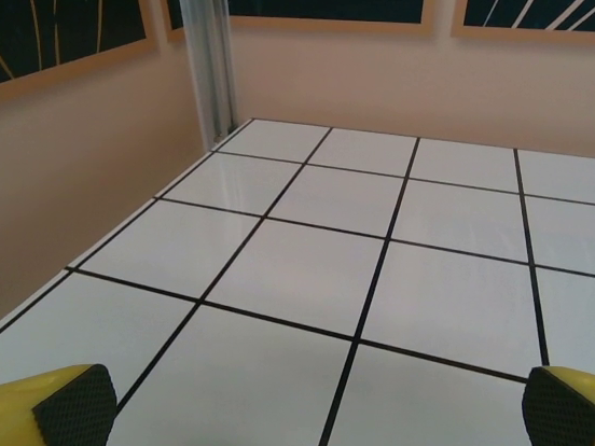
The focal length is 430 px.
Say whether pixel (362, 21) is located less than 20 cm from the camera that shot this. no
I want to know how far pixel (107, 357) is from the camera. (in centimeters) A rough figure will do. 24
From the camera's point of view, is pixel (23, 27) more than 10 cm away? yes
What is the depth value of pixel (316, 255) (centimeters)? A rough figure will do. 31
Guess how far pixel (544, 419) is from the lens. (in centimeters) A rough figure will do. 8
